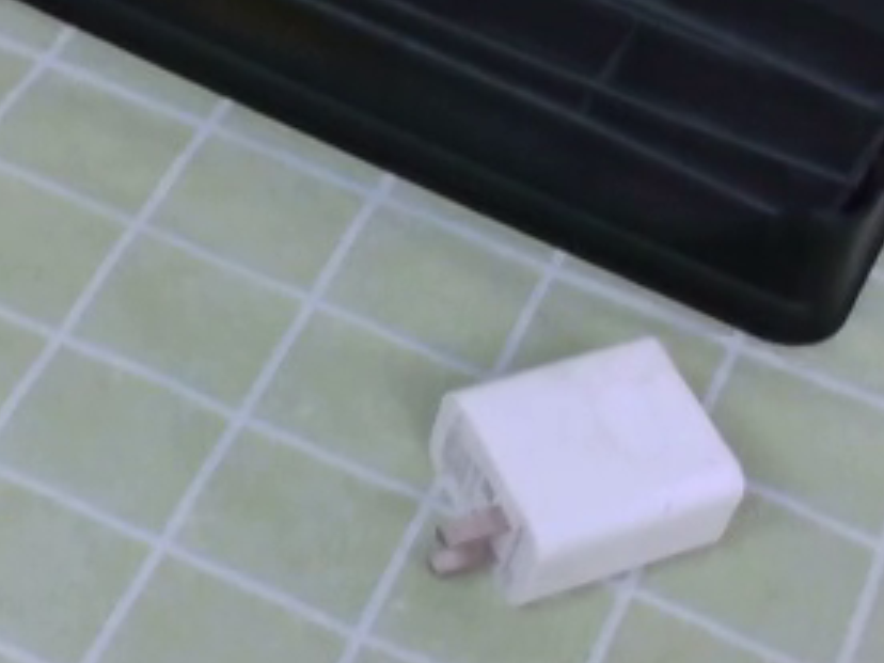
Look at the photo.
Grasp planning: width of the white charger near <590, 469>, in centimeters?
~6.2 centimeters
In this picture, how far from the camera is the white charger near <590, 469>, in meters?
~0.436 meters
